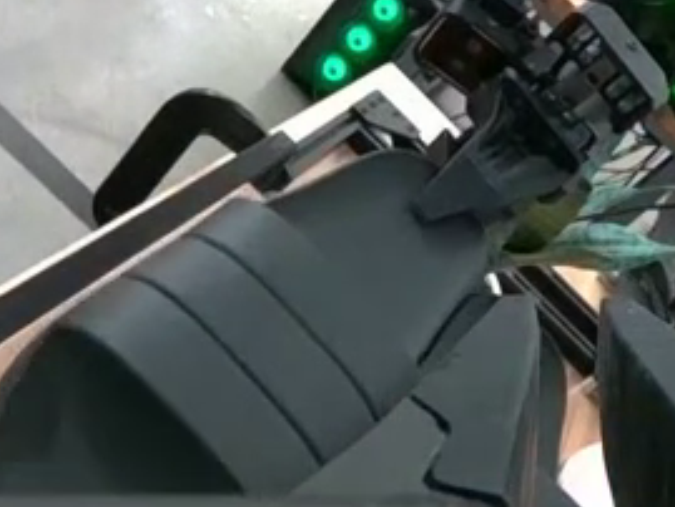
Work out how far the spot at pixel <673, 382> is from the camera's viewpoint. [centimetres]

7.5 cm

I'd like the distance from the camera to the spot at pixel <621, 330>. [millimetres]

91 mm

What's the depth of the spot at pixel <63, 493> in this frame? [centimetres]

24.1 cm

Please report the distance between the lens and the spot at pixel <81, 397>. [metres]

0.245 m

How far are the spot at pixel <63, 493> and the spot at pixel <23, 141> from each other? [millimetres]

1587 mm

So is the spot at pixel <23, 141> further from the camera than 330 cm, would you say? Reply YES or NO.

NO

